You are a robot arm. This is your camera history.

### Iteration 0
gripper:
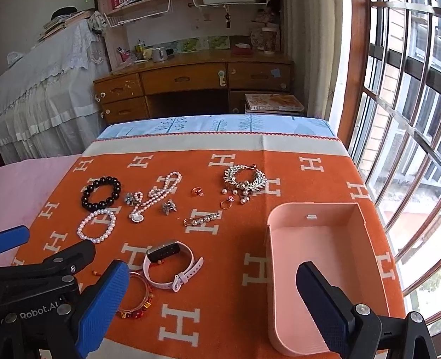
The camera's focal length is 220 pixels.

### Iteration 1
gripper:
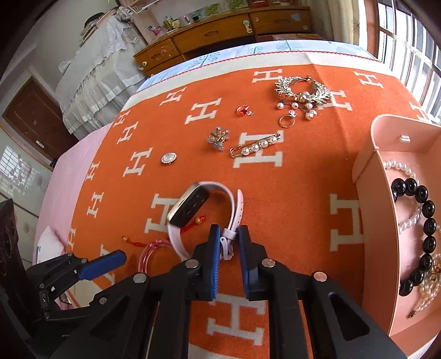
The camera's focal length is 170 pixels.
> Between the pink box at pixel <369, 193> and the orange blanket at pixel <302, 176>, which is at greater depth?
The orange blanket is the more distant one.
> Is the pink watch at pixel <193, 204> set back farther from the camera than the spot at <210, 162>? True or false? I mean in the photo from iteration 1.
false
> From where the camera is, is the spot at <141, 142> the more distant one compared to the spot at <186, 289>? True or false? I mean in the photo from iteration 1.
true
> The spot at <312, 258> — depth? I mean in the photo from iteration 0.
About 24.8cm from the camera.
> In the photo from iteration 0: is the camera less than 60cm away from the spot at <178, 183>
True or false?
true
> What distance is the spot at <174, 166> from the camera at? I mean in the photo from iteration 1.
Approximately 18.7cm.
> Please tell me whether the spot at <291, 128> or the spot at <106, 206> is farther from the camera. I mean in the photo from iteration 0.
Looks like the spot at <291, 128>.
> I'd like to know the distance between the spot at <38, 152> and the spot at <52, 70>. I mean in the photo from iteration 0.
Estimated: 71.8cm.
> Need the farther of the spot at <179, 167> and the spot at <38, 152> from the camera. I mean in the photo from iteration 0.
The spot at <38, 152>.
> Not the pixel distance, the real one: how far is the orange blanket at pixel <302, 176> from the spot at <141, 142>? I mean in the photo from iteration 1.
roughly 23.9cm
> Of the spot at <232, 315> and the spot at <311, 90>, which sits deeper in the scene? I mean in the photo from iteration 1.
The spot at <311, 90> lies farther out.
